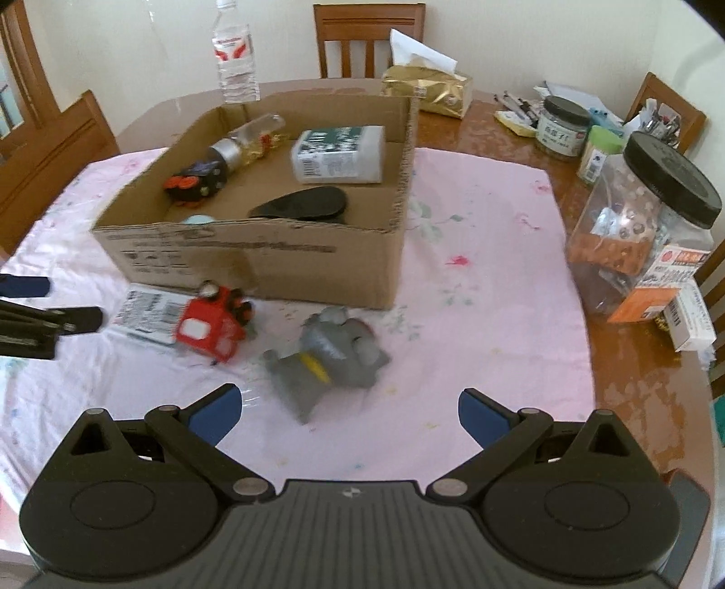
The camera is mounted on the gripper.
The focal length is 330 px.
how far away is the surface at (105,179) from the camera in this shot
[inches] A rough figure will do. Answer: 16
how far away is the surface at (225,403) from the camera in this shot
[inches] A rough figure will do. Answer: 4
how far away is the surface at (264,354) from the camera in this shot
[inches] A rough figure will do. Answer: 7
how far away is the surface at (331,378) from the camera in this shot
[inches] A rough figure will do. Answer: 7
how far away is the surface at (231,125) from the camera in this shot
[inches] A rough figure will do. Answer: 15
